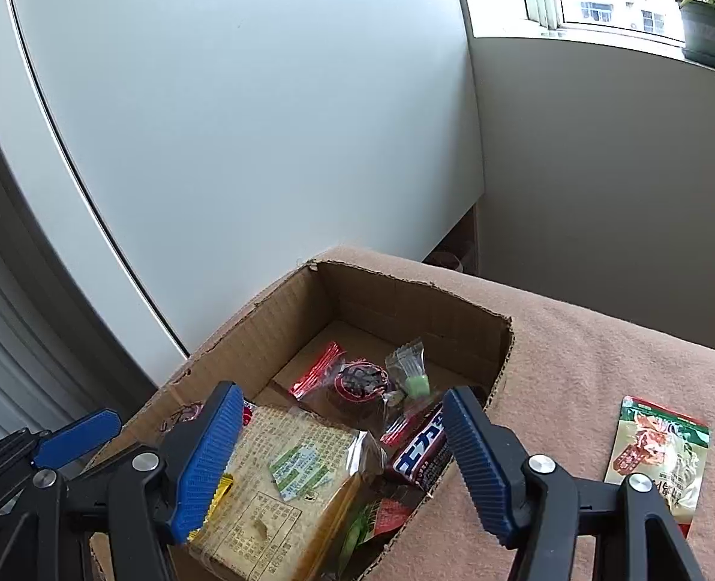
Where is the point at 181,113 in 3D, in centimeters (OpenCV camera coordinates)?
(-13.4, -13.8, 23.8)

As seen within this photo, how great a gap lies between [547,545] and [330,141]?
386mm

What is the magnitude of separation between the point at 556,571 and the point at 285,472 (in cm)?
16.9

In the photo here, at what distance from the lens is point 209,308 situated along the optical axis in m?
0.31

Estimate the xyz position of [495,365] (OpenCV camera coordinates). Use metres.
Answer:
(0.088, 0.048, 0.222)

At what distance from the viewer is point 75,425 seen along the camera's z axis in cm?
14.7

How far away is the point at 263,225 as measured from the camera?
33.7cm

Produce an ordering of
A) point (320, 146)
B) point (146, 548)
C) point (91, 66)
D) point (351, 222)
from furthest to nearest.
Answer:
point (351, 222)
point (320, 146)
point (91, 66)
point (146, 548)

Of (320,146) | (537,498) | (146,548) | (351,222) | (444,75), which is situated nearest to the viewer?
(146,548)

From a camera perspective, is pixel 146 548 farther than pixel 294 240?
No

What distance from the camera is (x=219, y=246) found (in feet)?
1.00

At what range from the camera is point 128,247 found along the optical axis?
0.24 metres

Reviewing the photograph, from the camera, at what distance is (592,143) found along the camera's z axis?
49.9cm

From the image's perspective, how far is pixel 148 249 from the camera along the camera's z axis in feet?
0.83

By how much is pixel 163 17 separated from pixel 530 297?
14.73 inches

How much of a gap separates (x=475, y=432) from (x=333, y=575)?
0.470 ft

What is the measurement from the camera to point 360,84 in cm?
37.7

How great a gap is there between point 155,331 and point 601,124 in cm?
67.9

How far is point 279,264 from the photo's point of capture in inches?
14.41

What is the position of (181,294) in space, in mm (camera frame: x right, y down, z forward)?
(-148, 3, 286)

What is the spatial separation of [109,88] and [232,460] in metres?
0.26

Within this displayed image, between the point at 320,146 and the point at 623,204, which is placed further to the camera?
the point at 623,204

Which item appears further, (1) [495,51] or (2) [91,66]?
(1) [495,51]
